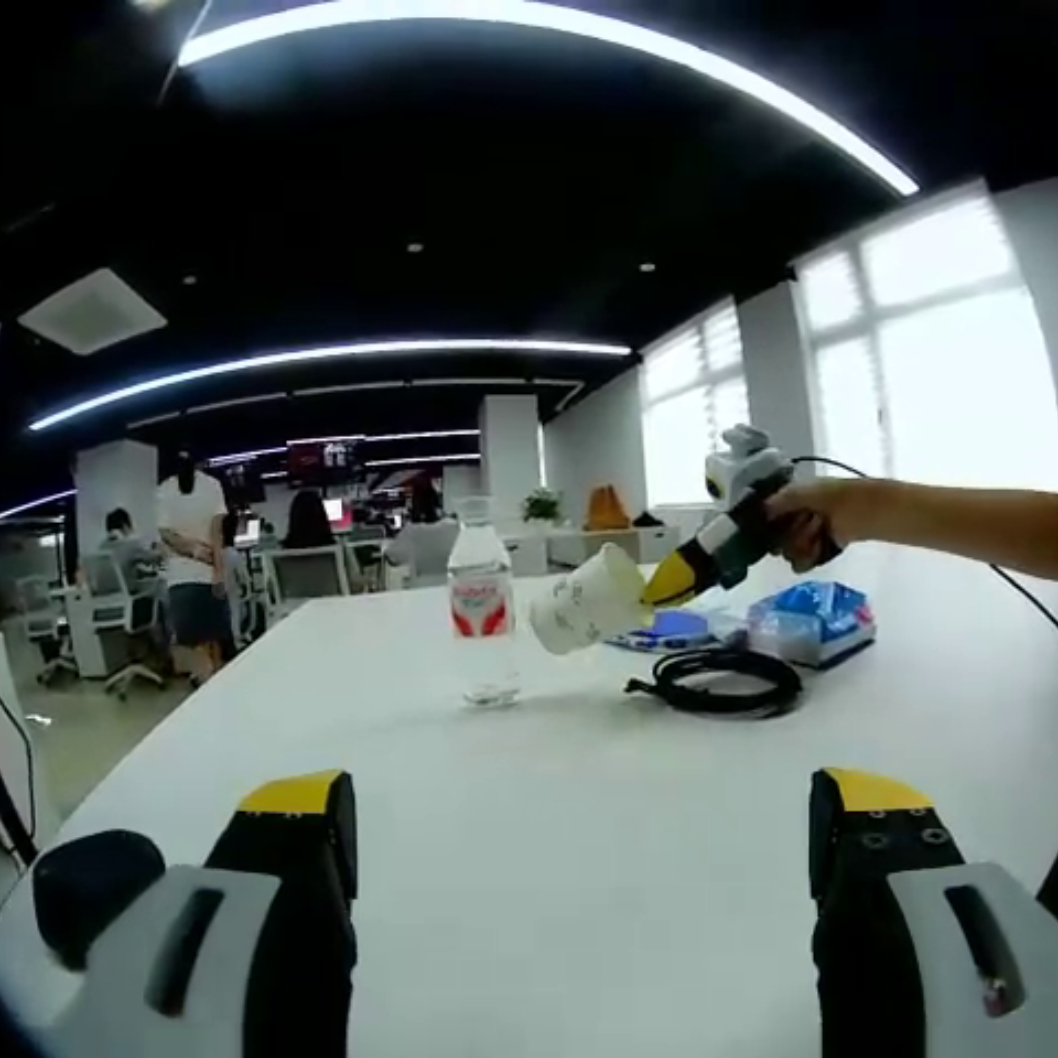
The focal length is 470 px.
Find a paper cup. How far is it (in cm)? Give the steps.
Pixel: (594, 605)
Endpoints: (529, 619), (641, 579)
Size in pixels = √((641 − 529)² + (619 − 579)²) = 119 px
Real size ≈ 9.9 cm
Depth = focal length × real size ÷ size in pixels = 470 × 9.9 ÷ 119 = 39.1 cm
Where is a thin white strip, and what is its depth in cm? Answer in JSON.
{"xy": [413, 342], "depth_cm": 423.7}
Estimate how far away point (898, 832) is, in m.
0.07
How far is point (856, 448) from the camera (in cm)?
277.8
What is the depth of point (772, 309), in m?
3.29
